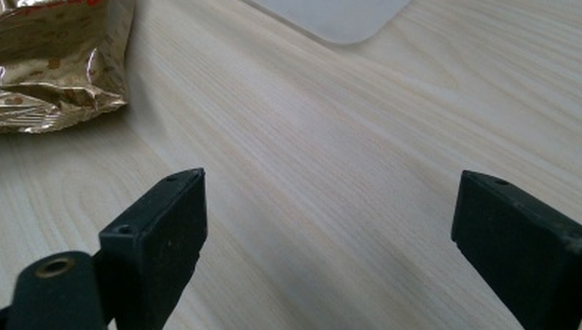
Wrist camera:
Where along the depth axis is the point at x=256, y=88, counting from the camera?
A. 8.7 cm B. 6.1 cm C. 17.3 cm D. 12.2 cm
C. 17.3 cm
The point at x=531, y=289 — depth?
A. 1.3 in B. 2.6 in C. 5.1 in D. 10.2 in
B. 2.6 in
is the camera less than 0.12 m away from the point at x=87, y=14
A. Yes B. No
B. No
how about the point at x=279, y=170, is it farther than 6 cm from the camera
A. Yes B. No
A. Yes
